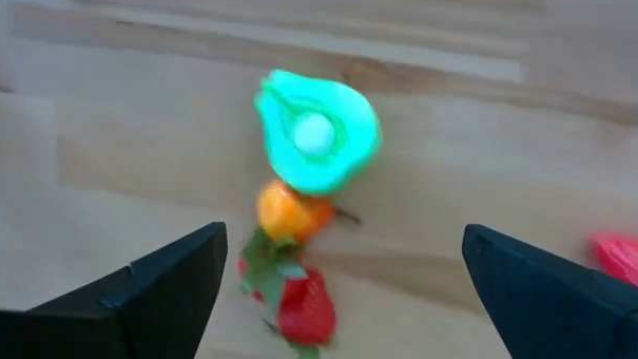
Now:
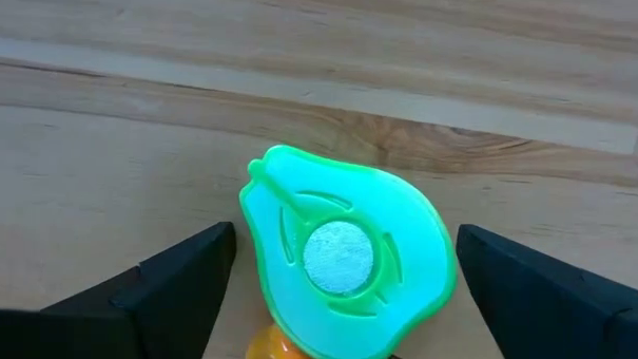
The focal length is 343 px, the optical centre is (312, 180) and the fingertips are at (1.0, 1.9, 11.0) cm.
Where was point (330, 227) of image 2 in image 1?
[308, 117]
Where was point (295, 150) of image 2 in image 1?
[289, 73]
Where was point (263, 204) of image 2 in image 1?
[270, 105]
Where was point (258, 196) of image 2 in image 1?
[268, 101]
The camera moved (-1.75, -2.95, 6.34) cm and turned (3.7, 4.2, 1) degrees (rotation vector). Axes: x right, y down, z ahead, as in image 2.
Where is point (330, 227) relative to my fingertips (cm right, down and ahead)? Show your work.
In image 1: (308, 117)
Lens distortion: small
Corrected for the turn = (308, 117) rotated by (-3.7, -4.2, -1) degrees = (282, 140)
Shift in y = 140 − 227 = -87 px
Pixels from centre = 140 − 180 = -40 px
Depth = (focal length × move down − pixels from centre × move ahead) ÷ shift = (343 × (-2.95) − (-40) × 6.34) ÷ (-87) = (-1011.85 − (-253.6)) ÷ (-87) = -758.25 ÷ (-87) = 8.7 cm
Right of the camera = (x − centre x) × depth ÷ focal length = (330 − 312) × 8.7 ÷ 343 = 0.5 cm
Down from the camera = (y − centre y) × depth ÷ focal length = (227 − 180) × 8.7 ÷ 343 = 1.2 cm
Offset = (right, down, depth) − fingertips = (0.5, 1.2, 8.7) − (1.0, 1.9, 11.0) = (-0.5, -0.7, -2.3) cm
Between the fingers? maybe
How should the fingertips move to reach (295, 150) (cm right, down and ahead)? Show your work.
In image 1: (289, 73)
Lens distortion: small
Corrected for the turn = (289, 73) rotated by (-3.7, -4.2, -1) degrees = (263, 97)
Shift in y = 97 − 150 = -53 px
Pixels from centre = 97 − 180 = -83 px
Depth = (focal length × move down − pixels from centre × move ahead) ÷ shift = (343 × (-2.95) − (-83) × 6.34) ÷ (-53) = (-1011.85 − (-526.22)) ÷ (-53) = -485.63 ÷ (-53) = 9.2 cm
Right of the camera = (x − centre x) × depth ÷ focal length = (295 − 312) × 9.2 ÷ 343 = -0.5 cm
Down from the camera = (y − centre y) × depth ÷ focal length = (150 − 180) × 9.2 ÷ 343 = -0.8 cm
Offset = (right, down, depth) − fingertips = (-0.5, -0.8, 9.2) − (1.0, 1.9, 11.0) = (-1.5, -2.7, -1.8) cm
Between the fingers? no
